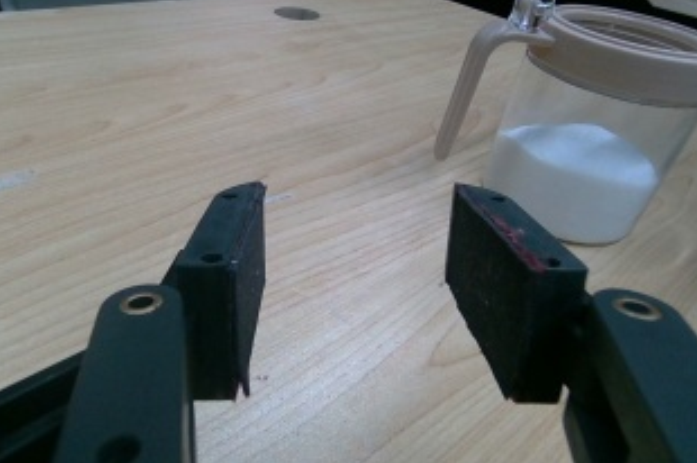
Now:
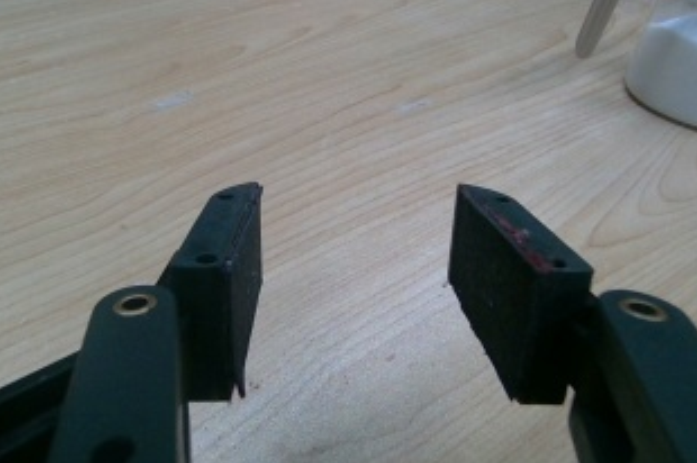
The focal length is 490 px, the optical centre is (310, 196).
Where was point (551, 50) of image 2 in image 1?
[420, 144]
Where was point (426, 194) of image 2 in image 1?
[271, 302]
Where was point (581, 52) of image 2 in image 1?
[437, 154]
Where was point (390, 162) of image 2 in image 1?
hidden
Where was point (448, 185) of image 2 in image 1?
[297, 292]
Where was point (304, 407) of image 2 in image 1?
out of view
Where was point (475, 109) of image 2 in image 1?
[338, 204]
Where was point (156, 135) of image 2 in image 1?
out of view
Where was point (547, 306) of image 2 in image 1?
on the gripper
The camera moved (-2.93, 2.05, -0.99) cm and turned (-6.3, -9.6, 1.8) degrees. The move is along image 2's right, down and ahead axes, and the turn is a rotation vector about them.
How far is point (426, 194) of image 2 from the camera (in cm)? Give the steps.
Match in image 1: (271, 302)
Lens distortion: small
With the camera's turn undone = (271, 302) rotated by (6.3, 9.6, -1.8) degrees = (356, 247)
Shift in x = 356 - 426 = -70 px
Pixels from centre = 356 - 310 = 46 px
Depth = (focal length * move right - pixels from centre * move ahead) / shift = (490 * (-2.93) - 46 * (-0.99)) / (-70) = (-1435.7 - (-45.54)) / (-70) = -1390.16 / (-70) = 19.9 cm
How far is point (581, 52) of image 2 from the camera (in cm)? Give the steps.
Match in image 1: (437, 154)
Lens distortion: small
With the camera's turn undone = (437, 154) rotated by (6.3, 9.6, -1.8) degrees = (530, 89)
Shift in x = 530 - 581 = -51 px
Pixels from centre = 530 - 310 = 220 px
Depth = (focal length * move right - pixels from centre * move ahead) / shift = (490 * (-2.93) - 220 * (-0.99)) / (-51) = (-1435.7 - (-217.8)) / (-51) = -1217.9 / (-51) = 23.9 cm
